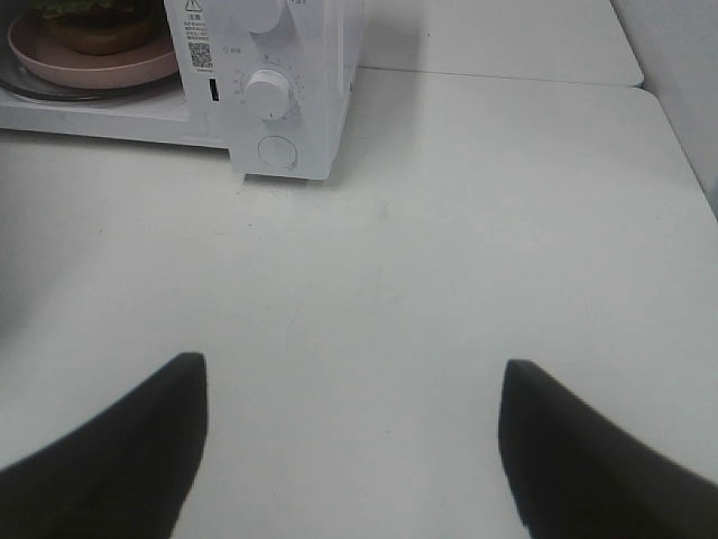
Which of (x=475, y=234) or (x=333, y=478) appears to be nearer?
(x=333, y=478)

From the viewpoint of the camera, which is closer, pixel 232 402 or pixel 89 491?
pixel 89 491

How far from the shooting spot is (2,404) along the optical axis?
0.38 metres

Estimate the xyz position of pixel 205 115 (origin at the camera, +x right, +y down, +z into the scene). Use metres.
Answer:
(-0.132, -0.115, 0.483)

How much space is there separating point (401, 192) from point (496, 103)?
0.19 m

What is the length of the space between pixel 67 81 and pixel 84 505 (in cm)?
56.6

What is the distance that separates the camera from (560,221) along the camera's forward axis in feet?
1.68

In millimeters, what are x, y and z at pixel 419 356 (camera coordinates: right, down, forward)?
(44, 79, 413)

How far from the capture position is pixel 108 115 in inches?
20.14

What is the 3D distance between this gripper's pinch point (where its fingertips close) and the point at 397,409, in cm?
27.7

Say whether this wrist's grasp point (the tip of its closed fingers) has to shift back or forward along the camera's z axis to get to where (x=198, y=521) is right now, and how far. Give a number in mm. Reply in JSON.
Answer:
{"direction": "forward", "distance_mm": 215}

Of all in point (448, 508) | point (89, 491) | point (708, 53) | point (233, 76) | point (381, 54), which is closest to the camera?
point (89, 491)

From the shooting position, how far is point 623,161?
57.2 centimetres

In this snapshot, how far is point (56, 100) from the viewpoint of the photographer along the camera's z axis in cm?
53.4

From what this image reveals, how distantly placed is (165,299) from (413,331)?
196 millimetres

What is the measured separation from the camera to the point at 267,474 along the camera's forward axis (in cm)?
35.4

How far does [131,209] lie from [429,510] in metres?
0.36

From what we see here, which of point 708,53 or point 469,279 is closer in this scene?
point 469,279

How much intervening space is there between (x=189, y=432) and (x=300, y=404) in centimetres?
29.1

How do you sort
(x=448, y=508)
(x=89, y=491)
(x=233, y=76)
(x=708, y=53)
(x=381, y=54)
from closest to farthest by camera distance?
(x=89, y=491), (x=448, y=508), (x=233, y=76), (x=708, y=53), (x=381, y=54)

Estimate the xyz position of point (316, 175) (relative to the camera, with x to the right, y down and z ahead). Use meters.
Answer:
(-0.039, -0.068, 0.519)

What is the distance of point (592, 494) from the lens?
0.278ft

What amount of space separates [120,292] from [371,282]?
0.655 feet

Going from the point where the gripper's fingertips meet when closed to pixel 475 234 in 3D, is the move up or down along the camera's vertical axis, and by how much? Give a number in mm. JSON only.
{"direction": "up", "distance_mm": 45}

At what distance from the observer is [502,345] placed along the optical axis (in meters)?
0.42

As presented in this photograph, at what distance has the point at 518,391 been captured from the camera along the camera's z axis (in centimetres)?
11.2

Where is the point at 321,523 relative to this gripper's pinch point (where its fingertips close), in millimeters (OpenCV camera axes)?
(-23, 131, 214)
